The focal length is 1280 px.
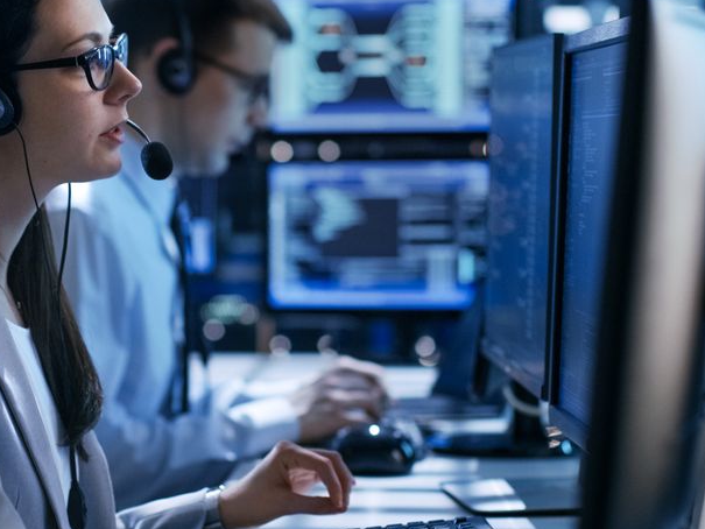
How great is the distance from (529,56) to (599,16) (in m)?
1.86

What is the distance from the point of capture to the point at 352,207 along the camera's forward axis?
8.17 ft

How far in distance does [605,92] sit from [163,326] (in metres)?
1.11

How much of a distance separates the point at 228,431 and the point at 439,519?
626mm

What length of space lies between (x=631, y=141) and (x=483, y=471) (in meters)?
1.16

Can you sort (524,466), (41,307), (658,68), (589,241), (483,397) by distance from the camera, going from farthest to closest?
(483,397) → (524,466) → (41,307) → (589,241) → (658,68)

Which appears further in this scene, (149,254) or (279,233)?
(279,233)

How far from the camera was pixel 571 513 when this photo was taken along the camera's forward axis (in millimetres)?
1443

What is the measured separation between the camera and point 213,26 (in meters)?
2.15

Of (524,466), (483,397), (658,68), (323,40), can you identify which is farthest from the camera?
(323,40)

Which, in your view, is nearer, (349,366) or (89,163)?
(89,163)

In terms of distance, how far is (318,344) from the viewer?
3.42 meters

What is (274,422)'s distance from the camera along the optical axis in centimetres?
188

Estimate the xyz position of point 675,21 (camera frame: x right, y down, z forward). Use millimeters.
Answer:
(174, -132, 717)

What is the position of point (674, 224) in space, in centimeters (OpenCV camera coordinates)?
(17, -2, 69)

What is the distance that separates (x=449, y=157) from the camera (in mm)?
2592

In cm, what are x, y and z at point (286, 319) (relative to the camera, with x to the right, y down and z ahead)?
(-13, 11, 254)

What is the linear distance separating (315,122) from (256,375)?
1.80ft

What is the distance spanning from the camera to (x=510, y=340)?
1.63m

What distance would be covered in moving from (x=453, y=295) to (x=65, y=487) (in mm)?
1362

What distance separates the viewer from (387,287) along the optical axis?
2.51 meters

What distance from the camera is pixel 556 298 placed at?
126 cm

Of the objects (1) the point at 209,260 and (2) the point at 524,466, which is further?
(1) the point at 209,260
